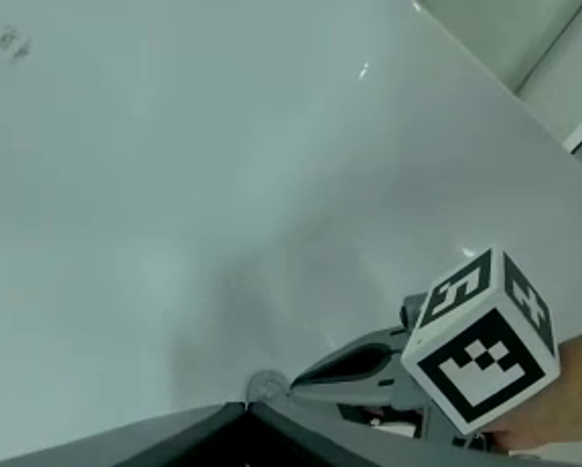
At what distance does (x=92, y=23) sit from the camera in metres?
0.19

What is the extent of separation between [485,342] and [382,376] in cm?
7.9

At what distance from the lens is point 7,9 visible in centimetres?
15.1

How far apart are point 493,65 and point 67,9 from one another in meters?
0.88

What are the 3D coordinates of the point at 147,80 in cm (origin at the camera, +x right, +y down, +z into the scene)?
(-12.5, -14.1, 24.1)

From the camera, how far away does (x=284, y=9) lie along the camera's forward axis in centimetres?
25.8

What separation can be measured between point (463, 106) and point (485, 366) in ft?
1.08

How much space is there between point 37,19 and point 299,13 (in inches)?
9.20

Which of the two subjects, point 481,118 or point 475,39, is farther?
point 475,39

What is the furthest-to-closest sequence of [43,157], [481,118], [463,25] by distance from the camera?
[463,25]
[481,118]
[43,157]

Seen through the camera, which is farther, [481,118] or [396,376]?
[481,118]

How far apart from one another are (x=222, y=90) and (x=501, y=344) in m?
0.29

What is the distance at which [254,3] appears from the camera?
24.2 cm

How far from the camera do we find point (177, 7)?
217mm

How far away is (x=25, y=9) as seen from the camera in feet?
0.52

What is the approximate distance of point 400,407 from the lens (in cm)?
17.4

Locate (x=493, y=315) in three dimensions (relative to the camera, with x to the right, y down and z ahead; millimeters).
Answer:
(100, 38, 137)

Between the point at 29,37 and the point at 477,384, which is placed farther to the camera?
the point at 29,37

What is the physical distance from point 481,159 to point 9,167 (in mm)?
539

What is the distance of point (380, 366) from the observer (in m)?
0.21

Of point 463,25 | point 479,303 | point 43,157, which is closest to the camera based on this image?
point 479,303

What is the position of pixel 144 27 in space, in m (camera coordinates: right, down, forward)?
(-0.117, -0.178, 0.214)

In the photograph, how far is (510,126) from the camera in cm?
35.9
